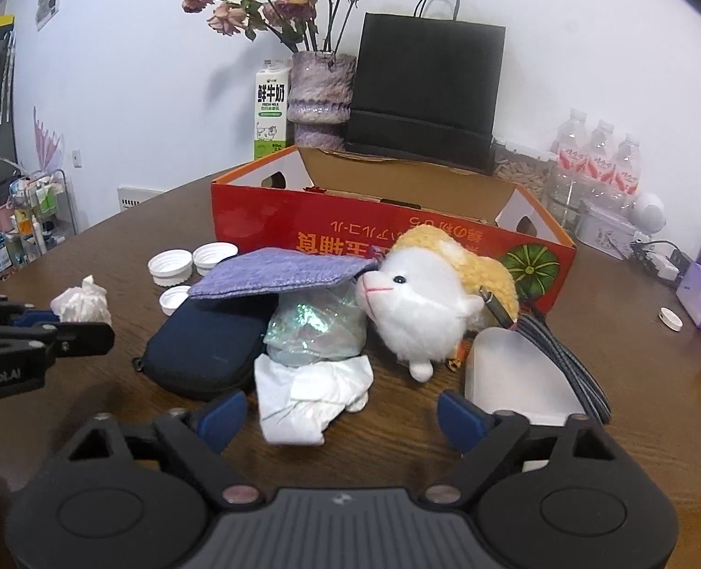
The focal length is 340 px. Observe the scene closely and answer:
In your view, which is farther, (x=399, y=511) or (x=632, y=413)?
(x=632, y=413)

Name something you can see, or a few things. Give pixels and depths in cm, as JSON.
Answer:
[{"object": "crumpled tissue", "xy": [292, 401], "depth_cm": 15.8}]

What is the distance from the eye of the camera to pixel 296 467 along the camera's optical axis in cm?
14.7

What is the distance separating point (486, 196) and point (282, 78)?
1.533ft

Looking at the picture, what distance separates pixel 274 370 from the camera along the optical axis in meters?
0.172

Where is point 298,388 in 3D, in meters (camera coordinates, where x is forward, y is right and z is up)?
(0.161, -0.025, -0.051)

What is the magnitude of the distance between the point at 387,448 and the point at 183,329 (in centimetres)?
13.4

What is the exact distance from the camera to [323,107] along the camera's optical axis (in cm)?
57.9

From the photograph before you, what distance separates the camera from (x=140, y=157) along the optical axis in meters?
0.978

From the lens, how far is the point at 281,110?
0.638m

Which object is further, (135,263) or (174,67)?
(174,67)

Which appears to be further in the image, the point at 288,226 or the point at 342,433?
the point at 288,226

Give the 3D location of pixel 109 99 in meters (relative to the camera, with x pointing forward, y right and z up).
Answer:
(0.911, -0.886, 0.720)

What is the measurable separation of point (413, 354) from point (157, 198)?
1.618ft

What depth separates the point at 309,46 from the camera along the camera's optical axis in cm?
53.1

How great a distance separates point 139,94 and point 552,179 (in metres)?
1.188

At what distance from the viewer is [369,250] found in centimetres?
28.7

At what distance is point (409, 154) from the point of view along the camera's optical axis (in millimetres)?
570
